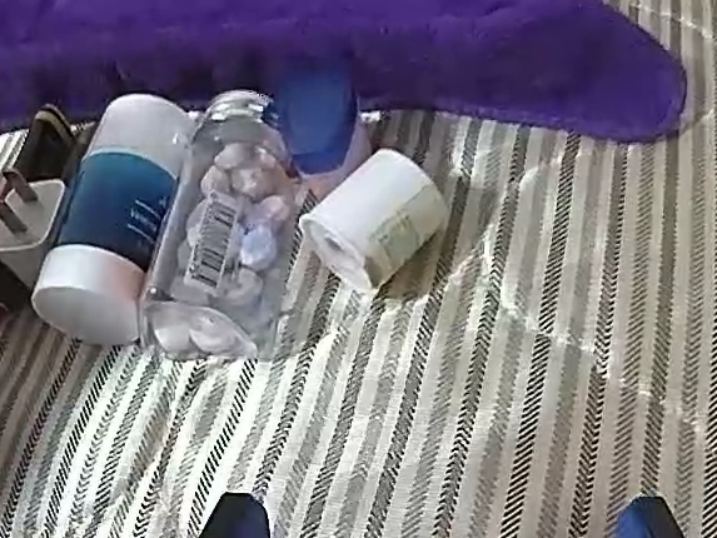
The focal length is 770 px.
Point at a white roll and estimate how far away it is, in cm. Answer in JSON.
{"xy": [388, 212], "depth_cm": 20.3}
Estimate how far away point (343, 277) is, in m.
0.221
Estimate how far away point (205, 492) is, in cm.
19.5
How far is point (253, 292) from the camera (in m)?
0.208
